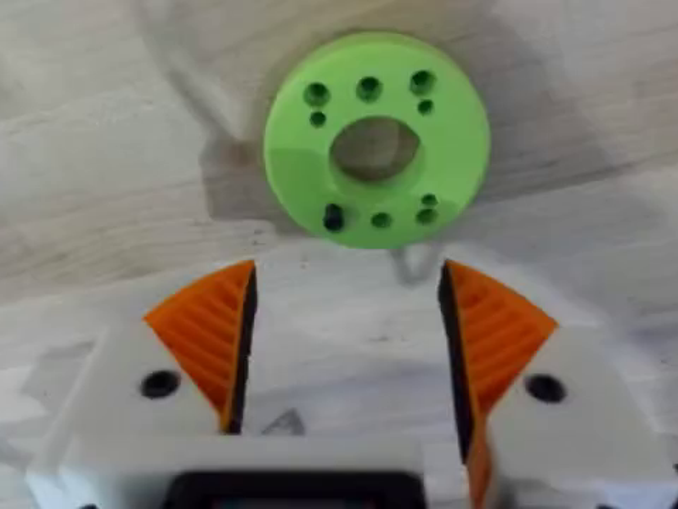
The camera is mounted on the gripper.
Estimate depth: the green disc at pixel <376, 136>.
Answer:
21.5 cm.
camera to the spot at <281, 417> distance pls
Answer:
33.9 cm.
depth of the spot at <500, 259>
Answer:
25.5 cm.
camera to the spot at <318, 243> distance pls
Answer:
25.3 cm.
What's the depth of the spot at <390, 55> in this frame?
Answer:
17.8 cm.
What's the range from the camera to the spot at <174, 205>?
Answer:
24.1 cm.
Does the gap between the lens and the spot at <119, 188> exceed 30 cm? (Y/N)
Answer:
N.
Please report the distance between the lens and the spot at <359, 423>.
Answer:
33.9 cm.
